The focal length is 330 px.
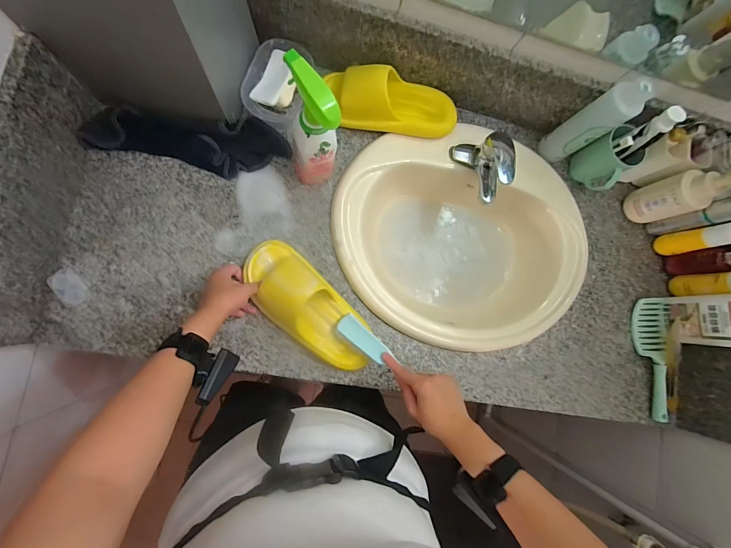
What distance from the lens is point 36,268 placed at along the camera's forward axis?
0.490 m

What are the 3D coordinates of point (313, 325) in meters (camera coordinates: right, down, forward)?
(-0.090, 0.088, 0.561)

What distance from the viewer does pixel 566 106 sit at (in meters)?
0.628

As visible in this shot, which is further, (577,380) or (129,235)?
(577,380)

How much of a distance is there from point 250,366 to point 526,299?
1.867 feet

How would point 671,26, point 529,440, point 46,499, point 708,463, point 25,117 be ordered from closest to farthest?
point 46,499 < point 25,117 < point 708,463 < point 671,26 < point 529,440

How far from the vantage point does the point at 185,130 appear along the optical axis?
0.551m

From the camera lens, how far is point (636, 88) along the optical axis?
522 millimetres

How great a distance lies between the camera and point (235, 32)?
0.518 meters

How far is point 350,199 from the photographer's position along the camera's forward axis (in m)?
0.619

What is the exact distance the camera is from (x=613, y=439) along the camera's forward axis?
33.97 inches

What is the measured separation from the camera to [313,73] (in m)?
0.410

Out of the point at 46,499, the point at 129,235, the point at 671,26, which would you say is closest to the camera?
the point at 46,499

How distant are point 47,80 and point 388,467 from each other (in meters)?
0.694

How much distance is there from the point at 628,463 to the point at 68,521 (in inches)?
42.70

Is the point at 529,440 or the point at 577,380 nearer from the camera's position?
the point at 577,380

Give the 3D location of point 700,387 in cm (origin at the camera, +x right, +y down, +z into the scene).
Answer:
(69.0, 23.5, 67.8)

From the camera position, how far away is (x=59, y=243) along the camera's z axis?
525mm

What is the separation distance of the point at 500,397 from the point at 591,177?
0.494 meters

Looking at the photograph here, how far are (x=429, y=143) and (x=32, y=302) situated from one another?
2.364ft

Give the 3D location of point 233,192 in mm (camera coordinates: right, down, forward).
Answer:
(-239, -147, 591)

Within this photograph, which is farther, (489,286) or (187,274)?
(489,286)

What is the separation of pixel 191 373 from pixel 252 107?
454mm
